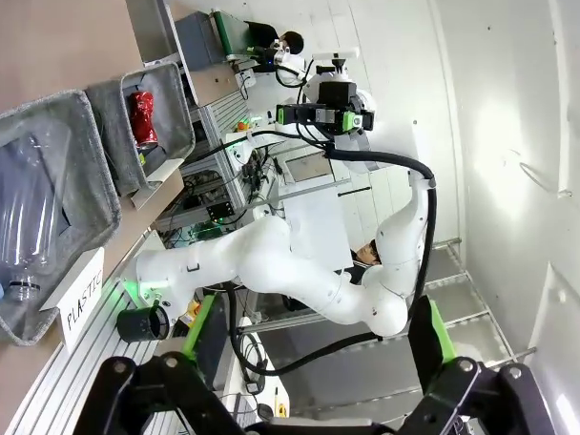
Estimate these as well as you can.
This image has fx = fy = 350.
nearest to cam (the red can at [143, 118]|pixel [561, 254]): red can at [143, 118]
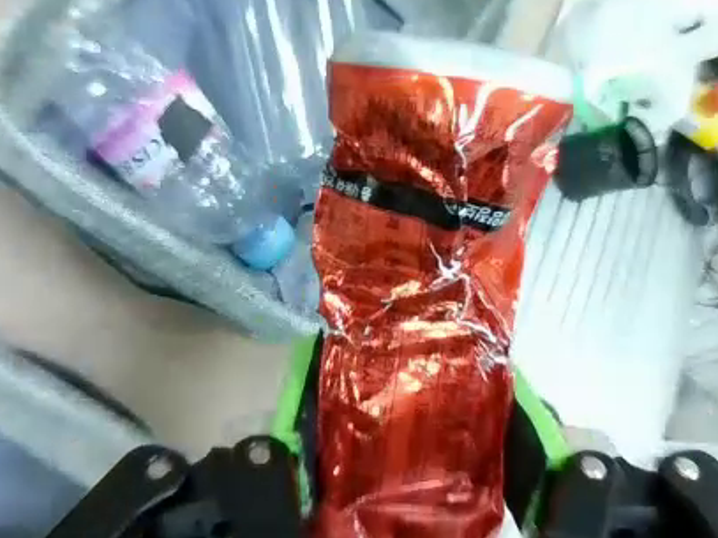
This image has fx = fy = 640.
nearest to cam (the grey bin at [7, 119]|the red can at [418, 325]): red can
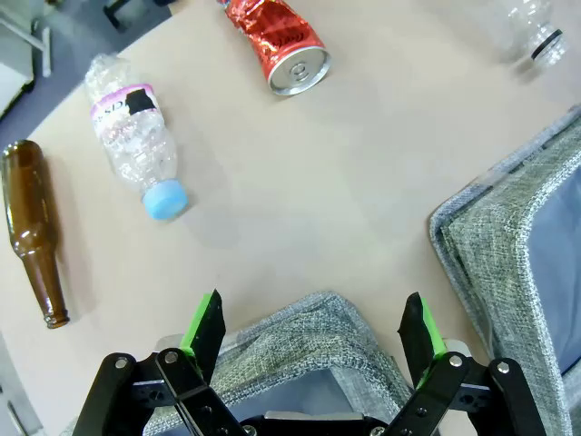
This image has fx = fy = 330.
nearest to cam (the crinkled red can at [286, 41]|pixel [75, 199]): crinkled red can at [286, 41]
